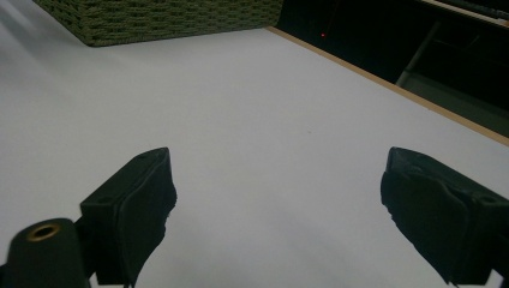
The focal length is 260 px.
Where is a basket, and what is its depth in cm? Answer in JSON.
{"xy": [107, 22], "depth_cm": 30.7}
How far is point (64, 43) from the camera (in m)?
0.302
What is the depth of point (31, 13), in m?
0.341
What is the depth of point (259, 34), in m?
0.494
